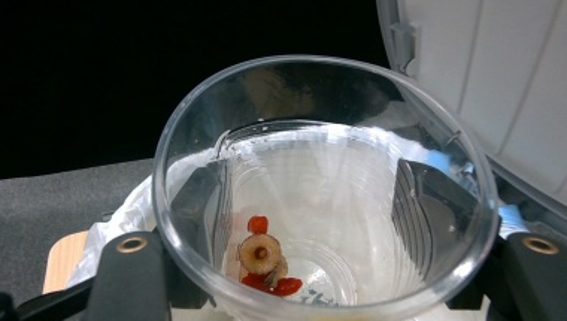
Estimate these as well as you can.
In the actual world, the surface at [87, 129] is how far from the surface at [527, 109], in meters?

About 1.054 m.

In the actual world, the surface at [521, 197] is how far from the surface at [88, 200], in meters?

About 1.448 m.

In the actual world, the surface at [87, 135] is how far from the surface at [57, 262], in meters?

About 0.676 m.

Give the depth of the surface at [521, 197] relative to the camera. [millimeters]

About 174 mm.

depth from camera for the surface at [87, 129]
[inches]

Roughly 37.2 in from the viewpoint.

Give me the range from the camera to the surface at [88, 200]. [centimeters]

Roughly 129.3 cm from the viewpoint.

